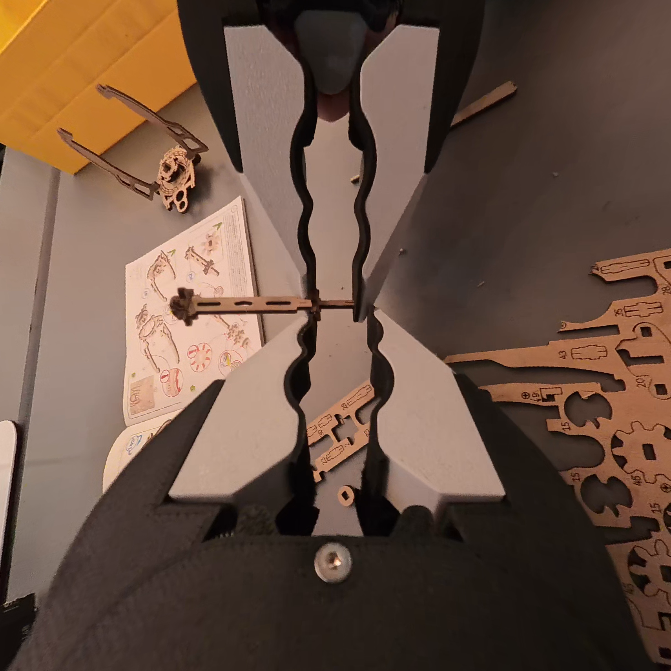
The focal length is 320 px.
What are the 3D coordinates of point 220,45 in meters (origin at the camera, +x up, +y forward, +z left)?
(0.092, 0.103, 0.036)

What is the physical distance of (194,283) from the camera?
0.263 meters

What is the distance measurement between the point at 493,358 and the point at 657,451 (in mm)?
68

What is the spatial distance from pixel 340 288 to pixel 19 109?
1.244ft

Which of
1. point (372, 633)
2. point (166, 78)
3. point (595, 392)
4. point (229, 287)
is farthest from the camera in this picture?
point (166, 78)

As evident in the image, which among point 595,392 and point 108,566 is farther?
point 595,392

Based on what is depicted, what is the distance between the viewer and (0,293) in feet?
1.398

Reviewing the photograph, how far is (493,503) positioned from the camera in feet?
0.200

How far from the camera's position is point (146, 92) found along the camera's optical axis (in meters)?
0.328

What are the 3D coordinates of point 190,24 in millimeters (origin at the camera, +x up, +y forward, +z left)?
(96, 102, 45)

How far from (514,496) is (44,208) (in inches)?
22.95

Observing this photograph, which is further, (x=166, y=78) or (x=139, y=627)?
(x=166, y=78)

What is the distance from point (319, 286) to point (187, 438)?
0.485 ft

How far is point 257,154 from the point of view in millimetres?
115

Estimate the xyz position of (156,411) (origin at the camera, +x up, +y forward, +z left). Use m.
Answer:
(-0.060, 0.247, 0.138)

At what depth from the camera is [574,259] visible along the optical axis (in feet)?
0.490

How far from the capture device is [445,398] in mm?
85

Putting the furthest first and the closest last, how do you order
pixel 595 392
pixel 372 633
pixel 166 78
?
1. pixel 166 78
2. pixel 595 392
3. pixel 372 633

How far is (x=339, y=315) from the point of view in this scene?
0.652ft

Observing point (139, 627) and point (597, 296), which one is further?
point (597, 296)

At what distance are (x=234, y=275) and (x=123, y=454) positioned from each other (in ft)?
0.506

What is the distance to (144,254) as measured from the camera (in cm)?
30.5
